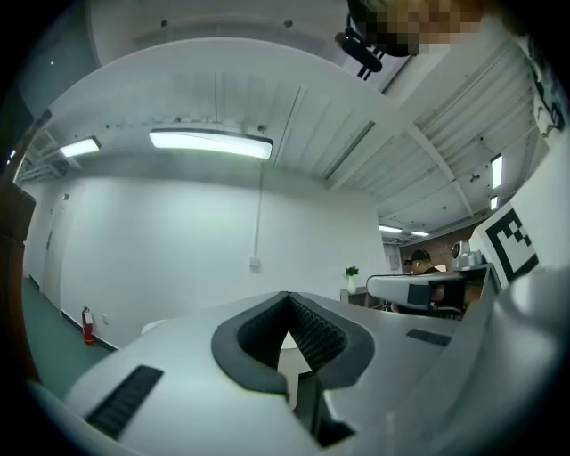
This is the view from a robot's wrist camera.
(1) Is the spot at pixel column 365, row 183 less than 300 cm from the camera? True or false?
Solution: true
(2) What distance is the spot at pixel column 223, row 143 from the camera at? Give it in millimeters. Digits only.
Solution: 975
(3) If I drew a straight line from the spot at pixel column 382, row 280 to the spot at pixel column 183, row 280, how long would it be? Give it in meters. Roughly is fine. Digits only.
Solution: 1.49
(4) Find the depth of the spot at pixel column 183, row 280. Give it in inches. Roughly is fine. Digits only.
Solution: 41
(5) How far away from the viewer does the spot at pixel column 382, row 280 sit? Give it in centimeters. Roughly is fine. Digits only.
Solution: 12
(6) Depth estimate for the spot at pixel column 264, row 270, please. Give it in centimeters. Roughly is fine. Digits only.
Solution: 131
